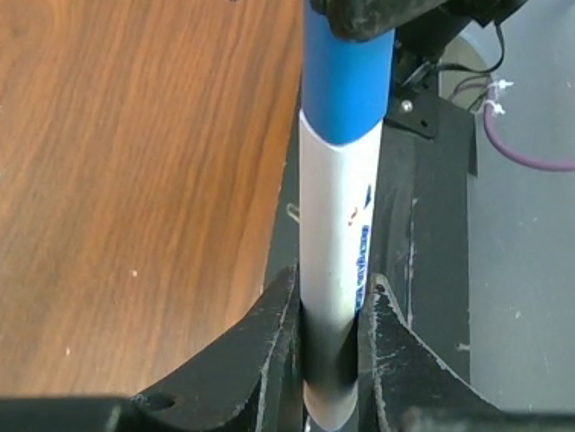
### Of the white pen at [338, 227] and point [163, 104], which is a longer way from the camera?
point [163, 104]

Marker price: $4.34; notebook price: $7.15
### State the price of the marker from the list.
The marker costs $4.34.

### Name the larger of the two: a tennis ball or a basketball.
A basketball

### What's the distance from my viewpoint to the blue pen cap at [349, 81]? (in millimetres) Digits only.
75

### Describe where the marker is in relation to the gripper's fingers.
The marker is between the gripper's two black fingers.

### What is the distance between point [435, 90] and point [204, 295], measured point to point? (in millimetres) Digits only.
268

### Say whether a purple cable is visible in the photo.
Yes, it is.

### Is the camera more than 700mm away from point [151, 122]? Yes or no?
No

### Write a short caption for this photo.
Gripper holding a blue-and-white marker

